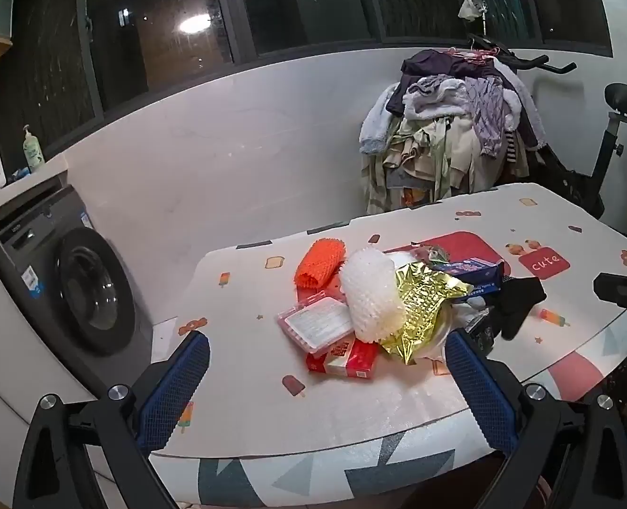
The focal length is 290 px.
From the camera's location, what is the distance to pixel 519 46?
106.4cm

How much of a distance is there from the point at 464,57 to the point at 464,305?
107.2cm

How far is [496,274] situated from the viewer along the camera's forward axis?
35.2cm

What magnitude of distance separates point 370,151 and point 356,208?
34.2 cm

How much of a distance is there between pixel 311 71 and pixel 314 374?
118.6 cm

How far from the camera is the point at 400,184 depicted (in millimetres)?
1071

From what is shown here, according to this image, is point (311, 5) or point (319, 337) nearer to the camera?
point (319, 337)

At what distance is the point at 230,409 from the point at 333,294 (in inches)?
10.04

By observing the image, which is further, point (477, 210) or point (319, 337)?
point (477, 210)

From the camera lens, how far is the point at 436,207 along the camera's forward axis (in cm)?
67.0

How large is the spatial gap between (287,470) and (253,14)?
158.1cm

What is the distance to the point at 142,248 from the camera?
116.3 cm

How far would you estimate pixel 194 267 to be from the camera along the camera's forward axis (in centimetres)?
129.3

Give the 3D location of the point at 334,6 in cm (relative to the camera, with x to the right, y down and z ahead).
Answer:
(9.4, -128.5, 110.2)

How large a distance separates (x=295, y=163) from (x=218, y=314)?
89.9 cm

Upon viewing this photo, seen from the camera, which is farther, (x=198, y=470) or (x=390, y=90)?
(x=390, y=90)

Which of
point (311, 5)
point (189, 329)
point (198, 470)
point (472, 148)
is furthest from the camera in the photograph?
point (311, 5)

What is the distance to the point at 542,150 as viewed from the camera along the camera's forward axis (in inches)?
38.51

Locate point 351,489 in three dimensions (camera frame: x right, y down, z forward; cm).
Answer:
(3.7, 24.8, 23.1)

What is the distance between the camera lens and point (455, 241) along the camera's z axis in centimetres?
53.6

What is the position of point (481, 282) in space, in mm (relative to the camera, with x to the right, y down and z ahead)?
(233, 40, 356)

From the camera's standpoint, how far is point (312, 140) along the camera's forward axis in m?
1.222

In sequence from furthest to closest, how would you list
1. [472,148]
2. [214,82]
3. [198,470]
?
[214,82]
[472,148]
[198,470]
